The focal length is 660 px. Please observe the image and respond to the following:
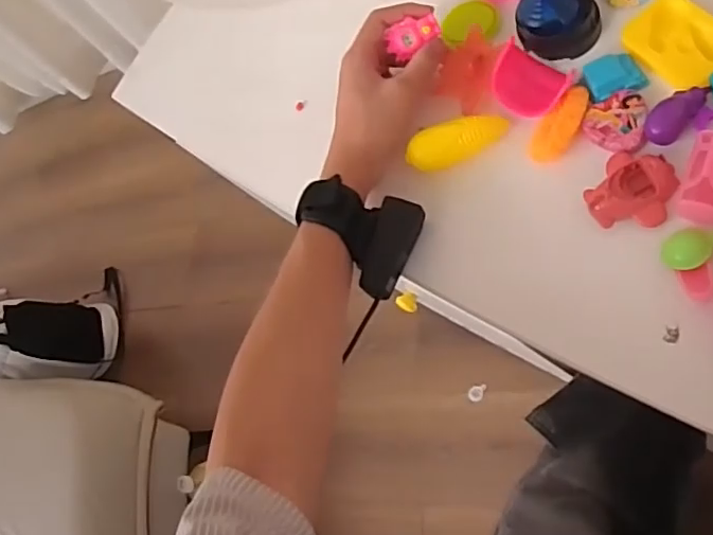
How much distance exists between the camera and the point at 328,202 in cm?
44.7

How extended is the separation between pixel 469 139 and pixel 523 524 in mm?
328

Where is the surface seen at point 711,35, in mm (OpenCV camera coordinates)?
(252, -175, 407)

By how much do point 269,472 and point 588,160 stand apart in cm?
29.5

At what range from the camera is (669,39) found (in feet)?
1.394

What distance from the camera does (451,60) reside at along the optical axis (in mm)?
503

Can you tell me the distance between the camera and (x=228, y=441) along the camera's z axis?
0.365 meters

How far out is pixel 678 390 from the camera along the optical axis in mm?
369

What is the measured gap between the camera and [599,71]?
43.7 cm

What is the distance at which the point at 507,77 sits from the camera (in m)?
0.462

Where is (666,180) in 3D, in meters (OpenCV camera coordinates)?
(0.203, -0.058, 0.395)

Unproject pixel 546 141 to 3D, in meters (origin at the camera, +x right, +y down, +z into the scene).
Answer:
(0.134, -0.090, 0.445)

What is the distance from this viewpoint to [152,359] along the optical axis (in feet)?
4.662

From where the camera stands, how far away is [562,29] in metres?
0.453
